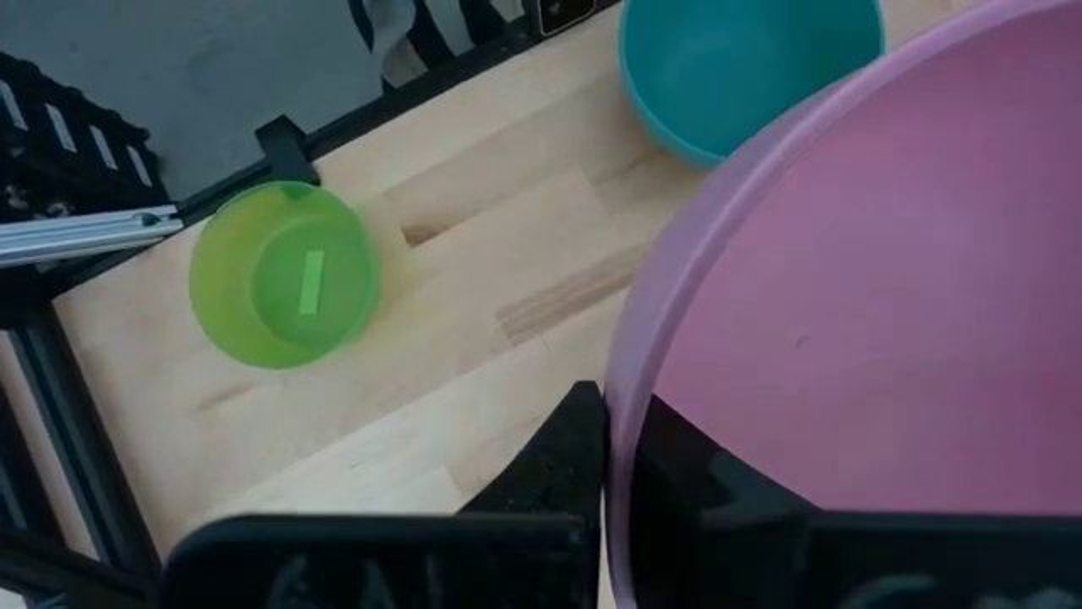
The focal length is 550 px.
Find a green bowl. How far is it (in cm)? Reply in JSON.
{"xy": [283, 278], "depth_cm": 38.4}
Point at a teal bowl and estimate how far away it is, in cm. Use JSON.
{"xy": [727, 60], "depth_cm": 37.3}
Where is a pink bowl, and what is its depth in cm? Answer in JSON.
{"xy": [851, 322], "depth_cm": 13.2}
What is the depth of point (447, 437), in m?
0.368
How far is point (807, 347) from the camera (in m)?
0.131
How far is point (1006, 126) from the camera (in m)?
0.110
